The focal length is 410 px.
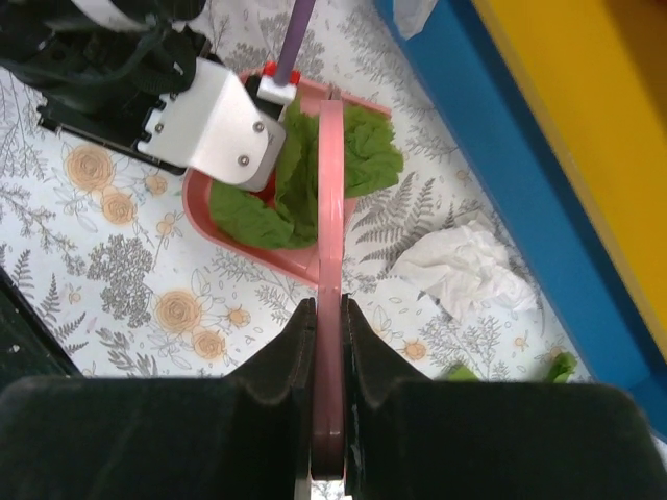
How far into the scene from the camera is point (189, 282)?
1.224 ft

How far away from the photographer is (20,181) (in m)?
0.348

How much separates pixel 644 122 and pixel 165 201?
1.165ft

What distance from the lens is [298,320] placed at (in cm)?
11.6

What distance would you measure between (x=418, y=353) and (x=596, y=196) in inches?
8.64

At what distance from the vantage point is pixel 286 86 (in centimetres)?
20.1

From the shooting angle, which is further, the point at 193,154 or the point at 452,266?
the point at 452,266

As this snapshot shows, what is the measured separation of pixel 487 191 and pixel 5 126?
42.3 cm

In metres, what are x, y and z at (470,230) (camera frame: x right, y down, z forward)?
(0.119, -0.021, 0.358)

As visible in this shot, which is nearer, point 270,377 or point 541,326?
point 270,377

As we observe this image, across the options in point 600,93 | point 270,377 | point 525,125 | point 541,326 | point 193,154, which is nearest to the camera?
point 270,377

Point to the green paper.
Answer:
(302, 178)

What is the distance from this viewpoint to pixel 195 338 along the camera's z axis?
381 mm

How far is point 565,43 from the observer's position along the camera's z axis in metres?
0.228

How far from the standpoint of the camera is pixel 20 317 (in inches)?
14.54

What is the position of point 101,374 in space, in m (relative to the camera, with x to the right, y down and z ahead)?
(-0.217, 0.112, 0.379)

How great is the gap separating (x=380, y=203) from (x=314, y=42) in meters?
0.151

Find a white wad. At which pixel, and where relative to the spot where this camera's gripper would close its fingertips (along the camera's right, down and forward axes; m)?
(459, 265), offset (0.115, -0.010, 0.223)

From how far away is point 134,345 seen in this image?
1.238ft
